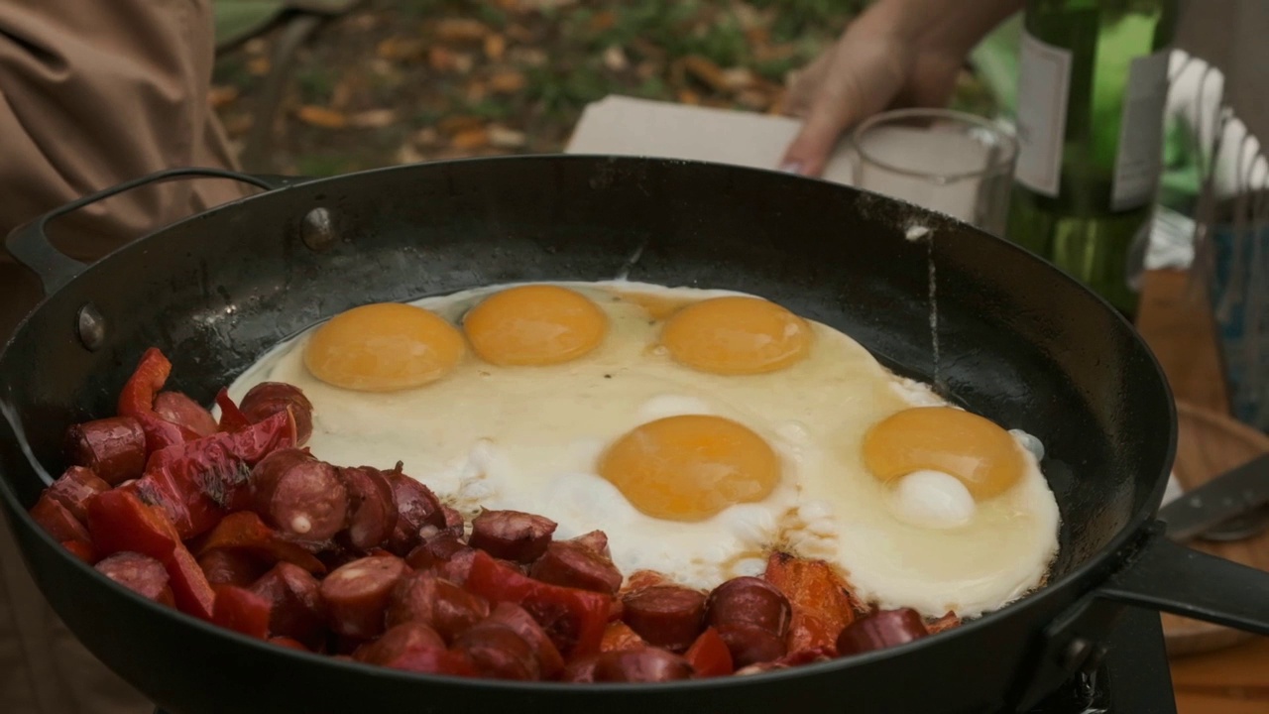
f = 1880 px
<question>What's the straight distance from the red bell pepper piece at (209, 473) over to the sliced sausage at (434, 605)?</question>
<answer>A string stretched from the red bell pepper piece at (209, 473) to the sliced sausage at (434, 605) would measure 7.5 cm.</answer>
